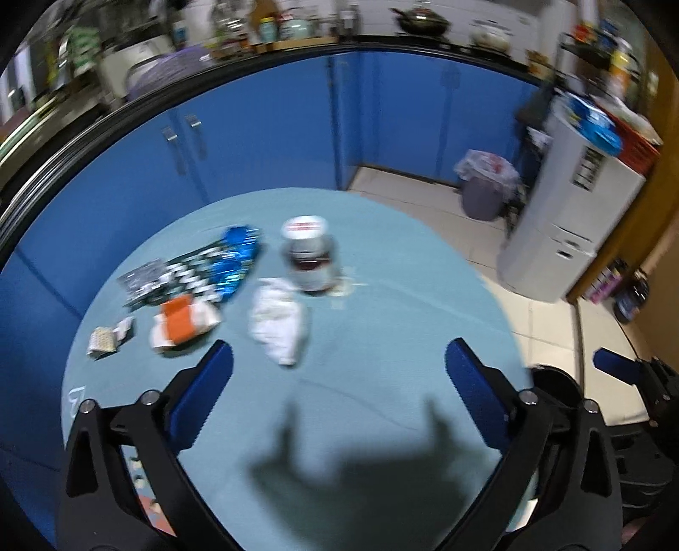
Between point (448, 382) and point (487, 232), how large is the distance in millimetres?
1211

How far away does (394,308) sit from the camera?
0.238m

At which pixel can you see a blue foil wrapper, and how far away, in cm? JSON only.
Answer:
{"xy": [236, 258], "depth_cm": 26.6}

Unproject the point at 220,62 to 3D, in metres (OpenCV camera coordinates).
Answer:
(-0.364, -0.640, 0.541)

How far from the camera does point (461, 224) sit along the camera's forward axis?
1199 mm

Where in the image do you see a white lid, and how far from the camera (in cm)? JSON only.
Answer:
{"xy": [305, 228], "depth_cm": 21.1}

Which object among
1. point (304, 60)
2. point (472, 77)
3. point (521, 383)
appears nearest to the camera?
point (521, 383)

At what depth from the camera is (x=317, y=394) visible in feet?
0.631

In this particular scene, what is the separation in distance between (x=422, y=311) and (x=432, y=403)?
86mm

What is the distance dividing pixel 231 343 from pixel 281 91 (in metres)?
0.729

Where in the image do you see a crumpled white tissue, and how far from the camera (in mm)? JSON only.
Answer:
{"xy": [278, 324], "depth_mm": 210}

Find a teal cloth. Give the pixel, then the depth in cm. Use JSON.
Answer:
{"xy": [381, 305], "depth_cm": 24.1}

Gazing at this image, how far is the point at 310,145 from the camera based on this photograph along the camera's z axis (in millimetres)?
897

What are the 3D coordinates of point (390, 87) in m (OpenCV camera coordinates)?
(0.263, -0.949, 1.079)

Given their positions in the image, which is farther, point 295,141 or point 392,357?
point 295,141

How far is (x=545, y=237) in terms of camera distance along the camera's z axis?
70.0 centimetres

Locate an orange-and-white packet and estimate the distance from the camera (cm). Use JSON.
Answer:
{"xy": [183, 324], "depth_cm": 20.5}

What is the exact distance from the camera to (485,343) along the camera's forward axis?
0.676 feet

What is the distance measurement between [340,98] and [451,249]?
3.256 ft

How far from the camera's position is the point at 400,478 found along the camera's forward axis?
14.4cm

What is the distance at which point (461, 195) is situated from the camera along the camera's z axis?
4.186ft

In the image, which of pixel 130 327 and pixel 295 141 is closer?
pixel 130 327

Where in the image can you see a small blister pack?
(103, 341)
